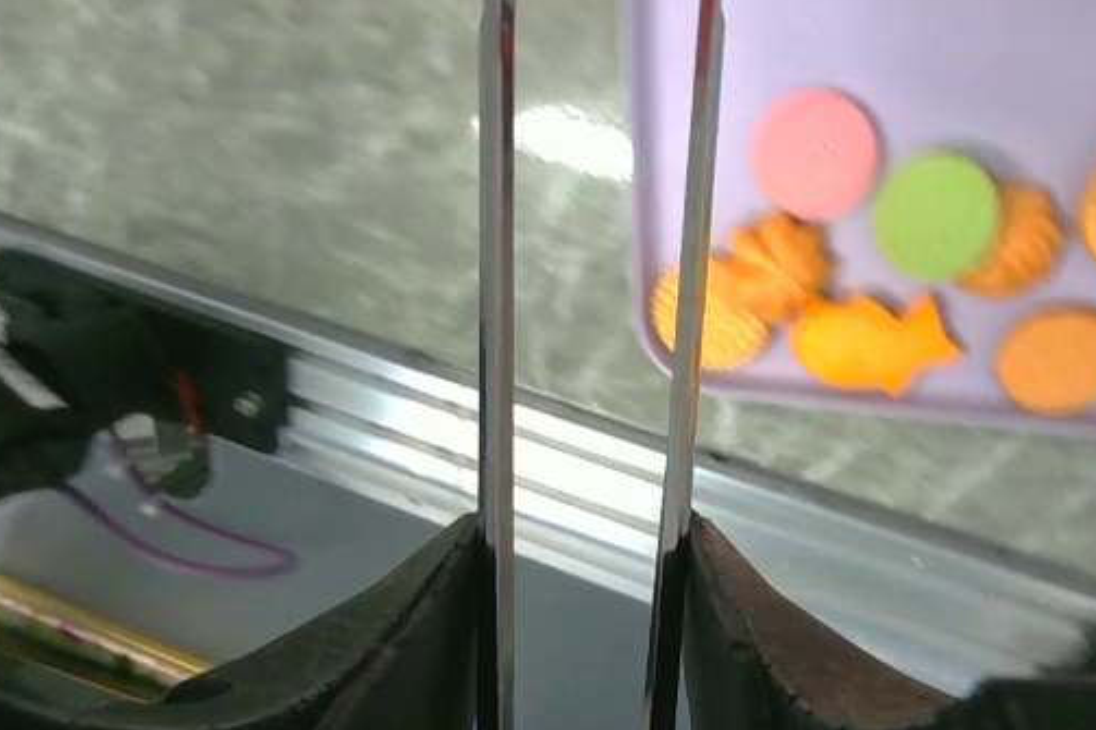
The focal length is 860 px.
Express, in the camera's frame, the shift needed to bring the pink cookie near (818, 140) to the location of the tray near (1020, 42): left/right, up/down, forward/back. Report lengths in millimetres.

right 60, up 22, back 31

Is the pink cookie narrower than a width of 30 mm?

no

